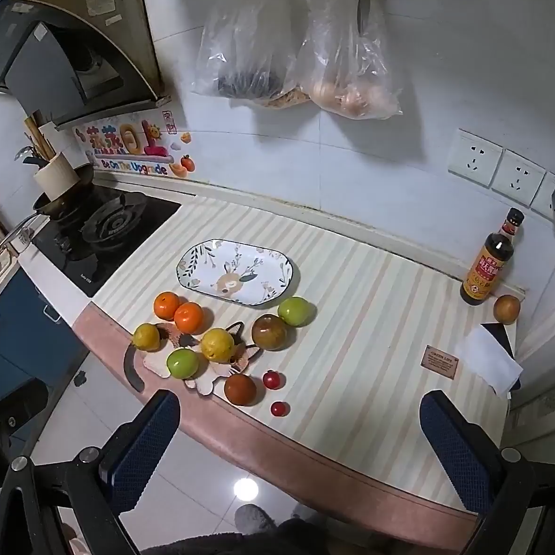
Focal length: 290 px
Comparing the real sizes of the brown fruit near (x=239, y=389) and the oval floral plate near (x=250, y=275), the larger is the oval floral plate.
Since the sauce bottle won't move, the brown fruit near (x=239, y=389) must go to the right in the image to meet it.
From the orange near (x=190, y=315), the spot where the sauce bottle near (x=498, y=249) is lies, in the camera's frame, 0.59 m to the right, 0.12 m up and 0.09 m back.
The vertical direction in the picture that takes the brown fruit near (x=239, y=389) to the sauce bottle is up.
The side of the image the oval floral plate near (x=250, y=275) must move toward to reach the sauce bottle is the right.
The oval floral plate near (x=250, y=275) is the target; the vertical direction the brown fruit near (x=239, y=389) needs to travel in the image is up.
